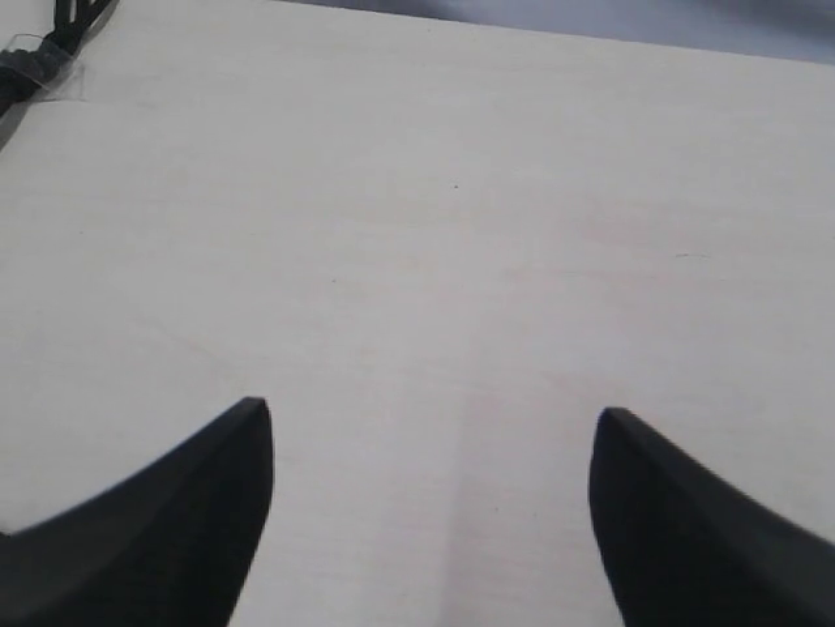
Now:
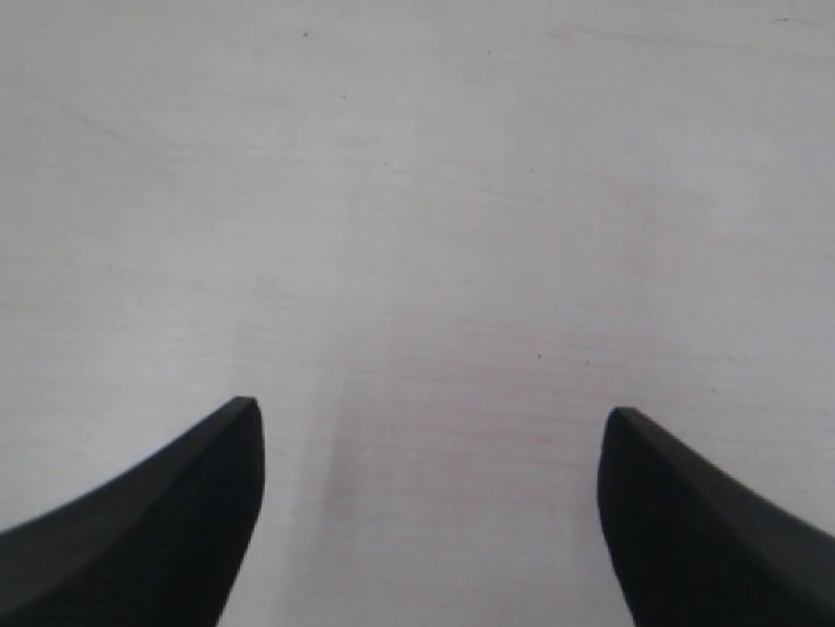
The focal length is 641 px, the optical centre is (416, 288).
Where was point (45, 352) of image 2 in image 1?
hidden
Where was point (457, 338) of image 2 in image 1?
[431, 487]
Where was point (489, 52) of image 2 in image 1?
[460, 280]
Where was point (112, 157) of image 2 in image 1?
[197, 360]
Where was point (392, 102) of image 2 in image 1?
[389, 316]
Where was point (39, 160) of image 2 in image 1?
[150, 363]
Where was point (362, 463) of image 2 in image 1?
[354, 584]
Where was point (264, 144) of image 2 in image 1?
[298, 347]
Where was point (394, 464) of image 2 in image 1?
[379, 586]
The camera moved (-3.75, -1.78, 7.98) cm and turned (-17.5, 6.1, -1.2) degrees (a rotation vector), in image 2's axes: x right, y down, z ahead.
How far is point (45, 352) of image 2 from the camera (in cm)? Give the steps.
Same point in image 1: hidden, so can't triangulate
Depth by eye ≈ 18.6 cm
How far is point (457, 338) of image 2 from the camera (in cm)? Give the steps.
Same point in image 1: (431, 487)
Lens distortion: small
With the camera's turn undone = (431, 487) rotated by (17.5, -6.1, 1.2) degrees = (361, 285)
Disparity in x = 361 − 457 = -96 px
Pixels from centre = 361 − 416 = -55 px
Depth = (focal length × move right − pixels from centre × move ahead) / disparity = (641 × (-3.75) − (-55) × 7.98) / (-96) = (-2403.75 − (-438.9)) / (-96) = -1964.85 / (-96) = 20.5 cm
